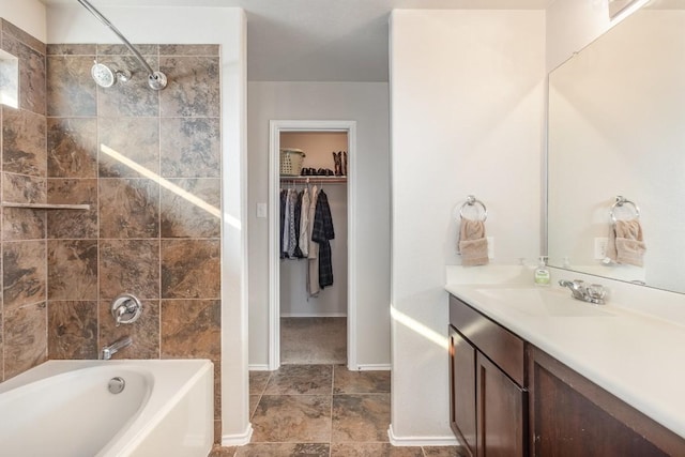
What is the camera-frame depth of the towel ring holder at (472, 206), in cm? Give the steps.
Edge pixels: (459, 211), (487, 211)
Real span parallel to the image plane ≈ 15.3 cm
Span in the image = 487 - 459 = 28 px
Focal length ≈ 310 px
Depth = focal length * real span / span in the image = 310 * 15.3 / 28 = 169.4 cm
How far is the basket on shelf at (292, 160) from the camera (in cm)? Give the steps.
Edge pixels: (292, 148), (292, 176)
Real span parallel to the image plane ≈ 28.2 cm
Span in the image = 176 - 148 = 28 px
Depth = focal length * real span / span in the image = 310 * 28.2 / 28 = 312.2 cm
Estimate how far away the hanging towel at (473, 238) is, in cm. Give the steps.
Edge pixels: (471, 219), (474, 266)
Real span parallel to the image plane ≈ 24.4 cm
Span in the image = sqrt((474 - 471)^2 + (266 - 219)^2) = 47 px
Depth = focal length * real span / span in the image = 310 * 24.4 / 47 = 160.9 cm
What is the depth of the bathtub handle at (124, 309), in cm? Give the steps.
Edge pixels: (126, 293), (126, 324)
Real span parallel to the image plane ≈ 16.5 cm
Span in the image = 324 - 293 = 31 px
Depth = focal length * real span / span in the image = 310 * 16.5 / 31 = 165.0 cm
